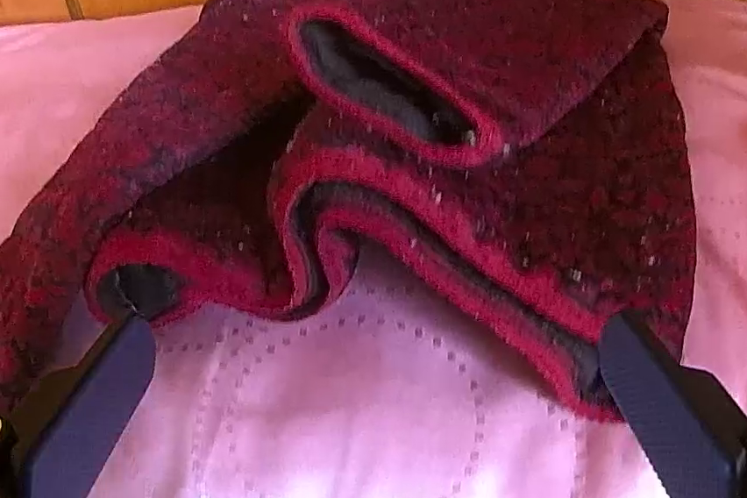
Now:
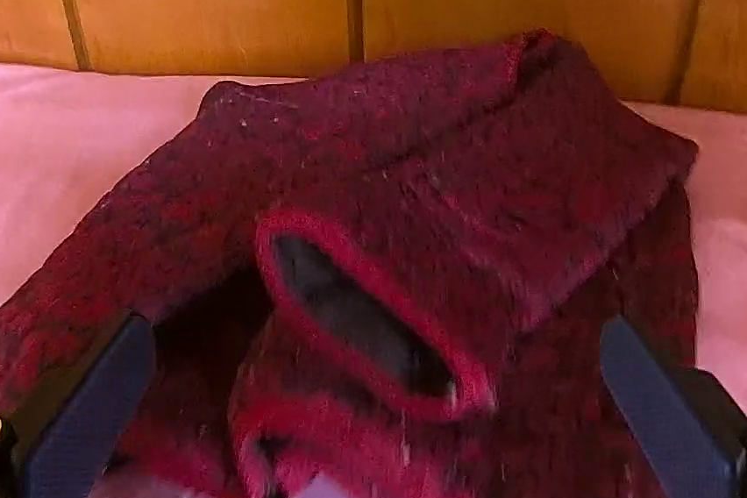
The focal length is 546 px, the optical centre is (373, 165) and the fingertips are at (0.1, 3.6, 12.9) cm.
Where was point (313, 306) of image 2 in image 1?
[339, 87]
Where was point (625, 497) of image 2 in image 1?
[647, 260]
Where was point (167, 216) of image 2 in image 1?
[186, 92]
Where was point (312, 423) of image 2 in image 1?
[350, 170]
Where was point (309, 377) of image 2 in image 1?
[343, 137]
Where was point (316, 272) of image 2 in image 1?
[338, 64]
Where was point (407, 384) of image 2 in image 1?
[430, 139]
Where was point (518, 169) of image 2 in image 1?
[502, 26]
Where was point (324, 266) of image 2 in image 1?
[346, 53]
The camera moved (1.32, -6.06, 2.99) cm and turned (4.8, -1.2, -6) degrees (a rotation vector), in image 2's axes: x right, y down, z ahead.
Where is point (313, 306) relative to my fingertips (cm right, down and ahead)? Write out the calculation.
Match in image 1: (339, 87)
Lens distortion: small
Corrected for the turn = (339, 87) rotated by (-4.8, 1.2, 6) degrees = (357, 131)
Parallax in y = 131 − 306 = -175 px
Pixels from centre = 131 − 165 = -34 px
Depth = (focal length × move down − pixels from centre × move ahead) ÷ parallax = (546 × (-6.06) − (-34) × 2.99) ÷ (-175) = (-3308.76 − (-101.66)) ÷ (-175) = -3207.1 ÷ (-175) = 18.3 cm
Right of the camera ≈ -2.1 cm
Down from the camera ≈ 4.9 cm
Offset = (right, down, depth) − fingertips = (-2.1, 4.9, 18.3) − (0.1, 3.6, 12.9) = (-2.2, 1.3, 5.4) cm
Would the fingertips close on that exact spot? no
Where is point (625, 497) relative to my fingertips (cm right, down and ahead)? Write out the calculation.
Match in image 1: (647, 260)
Lens distortion: too large to triangulate
Estimated depth ≈ 16.5 cm
Right of the camera ≈ 9.7 cm
Down from the camera ≈ 12.8 cm
Offset = (right, down, depth) − fingertips = (9.7, 12.8, 16.5) − (0.1, 3.6, 12.9) = (9.6, 9.2, 3.6) cm
Would the fingertips close on that exact spot? no
